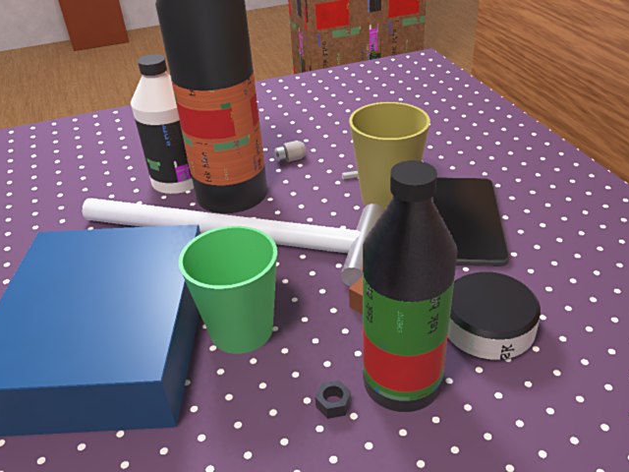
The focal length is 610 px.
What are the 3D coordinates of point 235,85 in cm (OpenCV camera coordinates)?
(-8.2, -15.6, 63.8)

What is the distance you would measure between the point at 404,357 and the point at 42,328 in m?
0.295

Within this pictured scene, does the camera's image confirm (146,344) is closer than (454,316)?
Yes

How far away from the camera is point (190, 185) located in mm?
767

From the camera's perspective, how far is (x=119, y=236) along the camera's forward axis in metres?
0.604

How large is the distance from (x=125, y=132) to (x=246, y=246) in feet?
1.418

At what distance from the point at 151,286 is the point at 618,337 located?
0.421 meters

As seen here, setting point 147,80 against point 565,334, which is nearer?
point 565,334

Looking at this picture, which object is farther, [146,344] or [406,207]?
[146,344]

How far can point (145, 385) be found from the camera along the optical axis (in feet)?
1.520

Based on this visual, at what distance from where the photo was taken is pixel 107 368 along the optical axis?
0.473m

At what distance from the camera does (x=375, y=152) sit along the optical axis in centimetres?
65.2

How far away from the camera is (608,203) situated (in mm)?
703

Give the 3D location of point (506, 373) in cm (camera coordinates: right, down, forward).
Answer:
(16.5, 11.8, 51.8)

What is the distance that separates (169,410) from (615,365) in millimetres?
376

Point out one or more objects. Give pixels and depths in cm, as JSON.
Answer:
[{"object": "box", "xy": [85, 337], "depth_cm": 50.0}, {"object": "hammer", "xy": [275, 229], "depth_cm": 65.8}, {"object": "phone", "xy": [473, 220], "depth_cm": 67.6}, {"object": "plug", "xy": [290, 151], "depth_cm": 79.6}]

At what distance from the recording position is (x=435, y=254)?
0.405 m

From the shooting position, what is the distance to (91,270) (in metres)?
0.565
